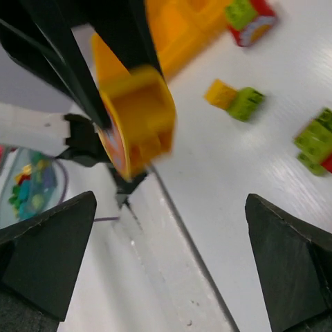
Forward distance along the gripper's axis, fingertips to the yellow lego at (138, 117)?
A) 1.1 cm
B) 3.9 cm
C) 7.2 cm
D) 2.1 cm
D
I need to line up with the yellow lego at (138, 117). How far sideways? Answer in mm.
Left: 15 mm.
